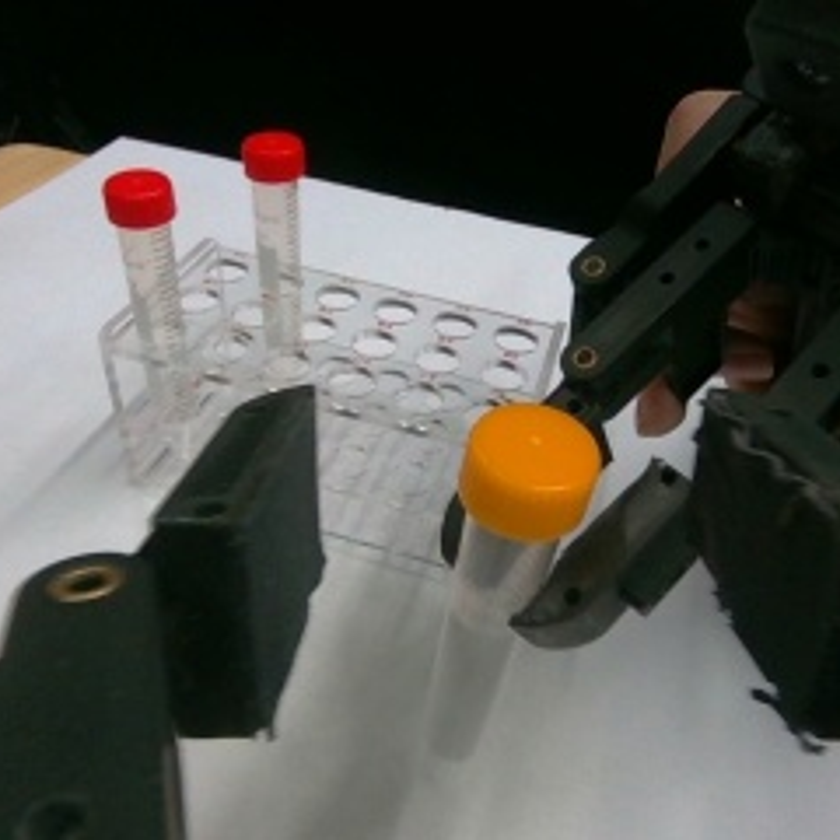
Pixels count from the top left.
After swapping the positions of the red cap at 134,187 and the orange cap at 533,460 in an editor, which side of the red cap at 134,187 is the orange cap at 533,460 on, left or right?
left
If a visual-servo error is the red cap at 134,187's pixel position minus the orange cap at 533,460's, does the x part of that error point left or right?
left
